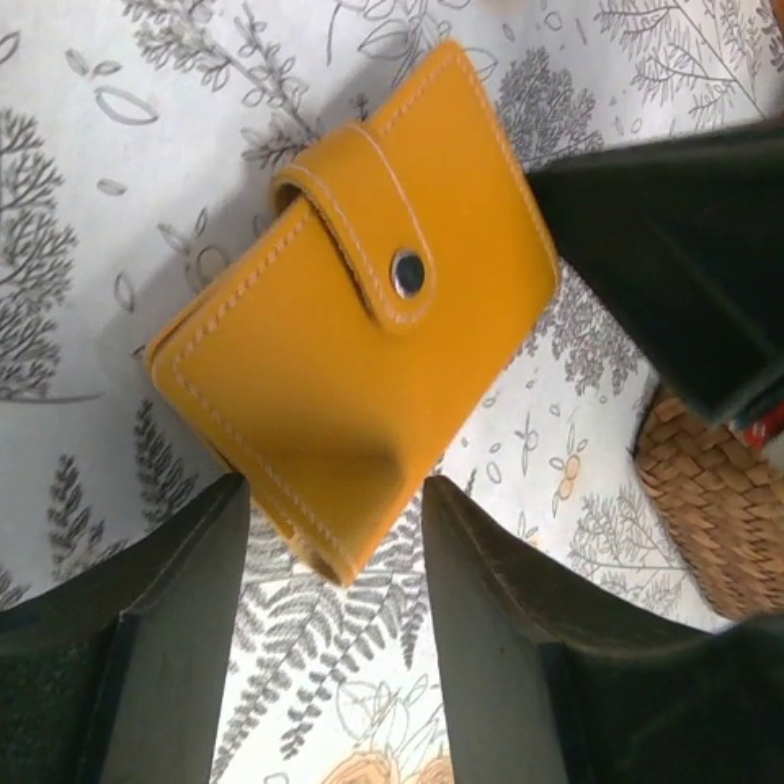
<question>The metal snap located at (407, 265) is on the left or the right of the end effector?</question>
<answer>Right</answer>
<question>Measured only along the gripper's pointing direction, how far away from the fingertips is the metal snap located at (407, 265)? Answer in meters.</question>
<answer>0.031 meters</answer>
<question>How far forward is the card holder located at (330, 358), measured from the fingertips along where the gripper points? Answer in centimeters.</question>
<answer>1.3 centimeters</answer>
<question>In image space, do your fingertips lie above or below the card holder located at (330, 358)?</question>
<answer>Below</answer>
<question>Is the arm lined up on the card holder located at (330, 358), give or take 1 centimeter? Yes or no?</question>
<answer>No</answer>
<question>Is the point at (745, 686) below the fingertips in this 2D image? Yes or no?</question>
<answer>Yes</answer>
